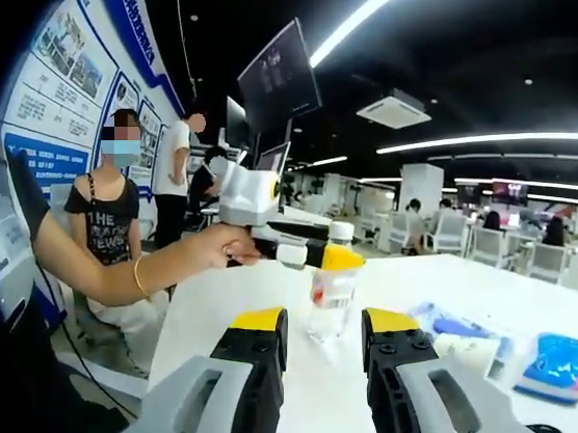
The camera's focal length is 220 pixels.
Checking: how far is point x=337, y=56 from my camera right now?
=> 2.196 m from the camera.
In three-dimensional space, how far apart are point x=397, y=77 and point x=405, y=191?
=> Close to 3.007 m.
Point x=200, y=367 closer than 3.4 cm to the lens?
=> No
